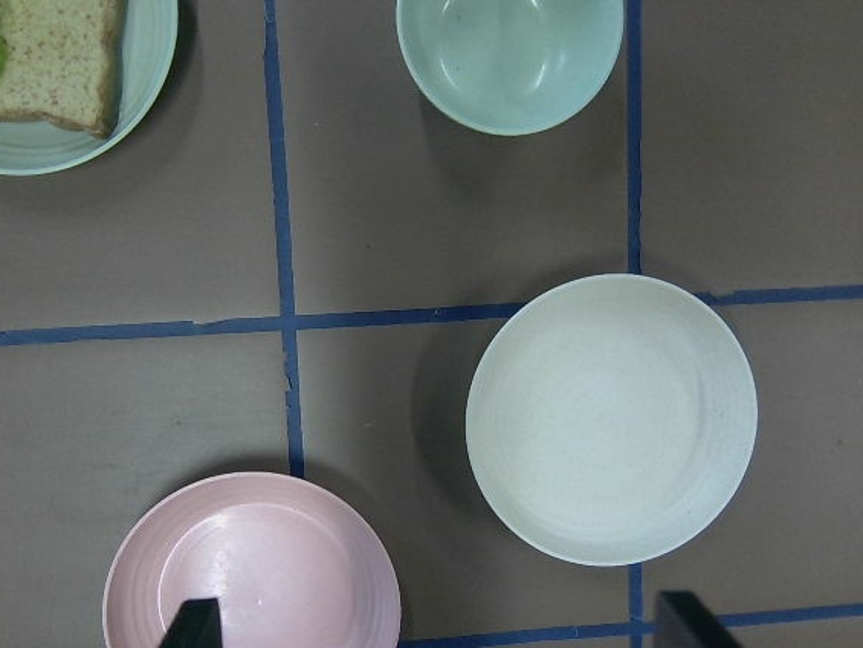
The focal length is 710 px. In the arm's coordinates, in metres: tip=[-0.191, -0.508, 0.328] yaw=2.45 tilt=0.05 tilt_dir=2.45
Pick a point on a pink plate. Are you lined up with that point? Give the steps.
Pink plate: at (294, 564)
Going straight down, the gripper lands at: (373, 387)
Offset right in the image: about -0.058 m
Offset up in the image: about -0.127 m
Image right, in the arm's axes = (cos(yaw), sin(yaw)) = (cos(2.45), sin(2.45)) = (-0.770, 0.638)
Image up, in the arm's axes = (-sin(yaw), cos(yaw)) = (-0.638, -0.770)
Move = offset right * image right + offset up * image up = -0.058 * (-0.770, 0.638) + (-0.127) * (-0.638, -0.770) = (0.126, 0.061) m
Goal = tip + move = (-0.191, -0.508) + (0.126, 0.061) = (-0.065, -0.447) m
Length of the move = sqrt(0.126^2 + 0.061^2) = 0.140 m
Lined up (within 0.02 m)? 0.140 >= 0.02, so no
